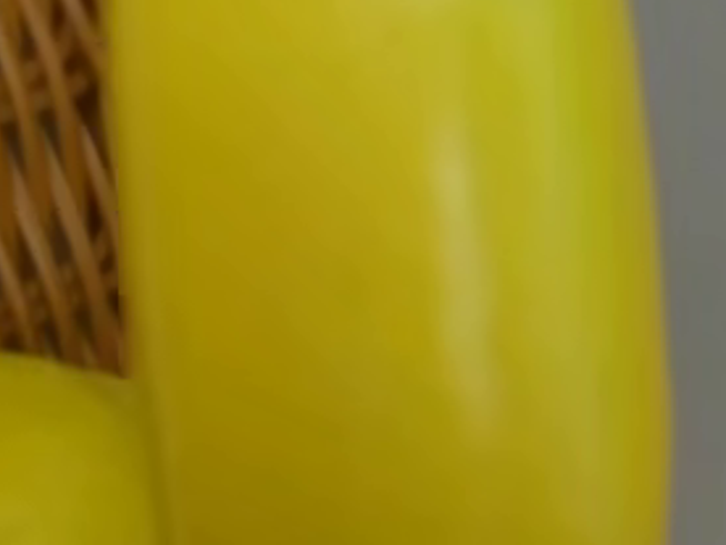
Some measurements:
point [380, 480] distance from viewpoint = 88 mm
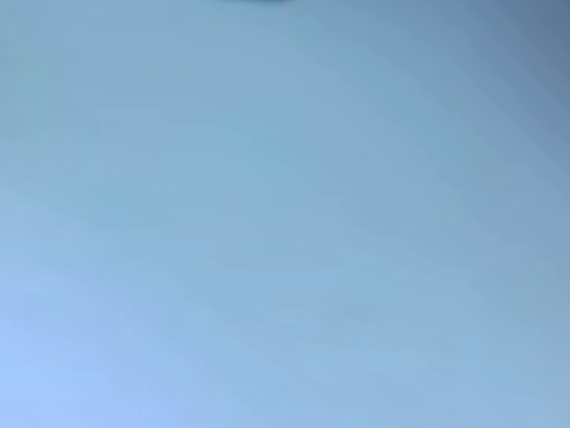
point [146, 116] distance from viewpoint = 259 mm
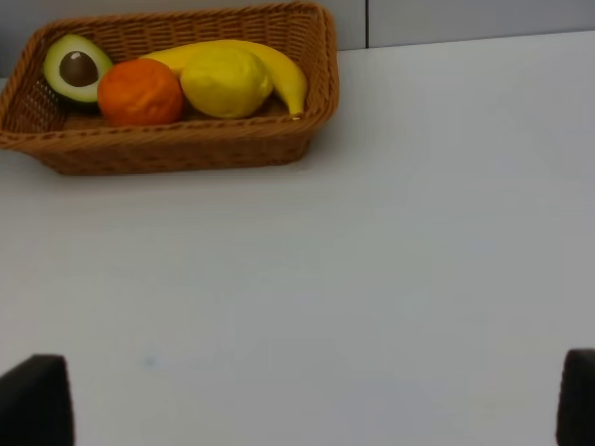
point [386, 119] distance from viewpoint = 589 mm
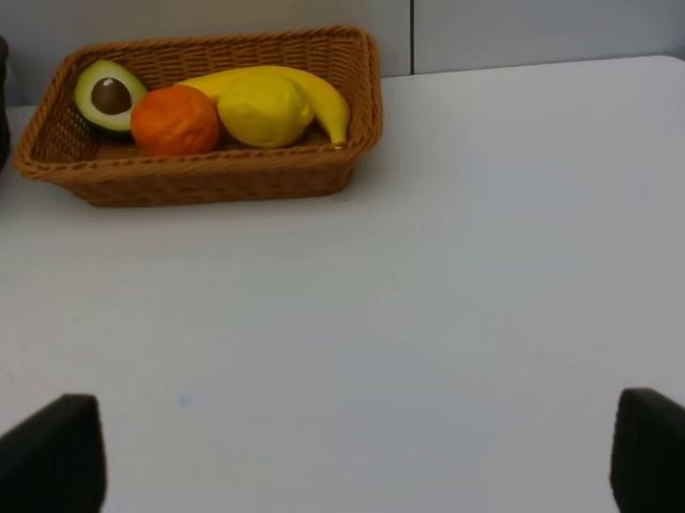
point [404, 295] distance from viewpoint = 475 mm
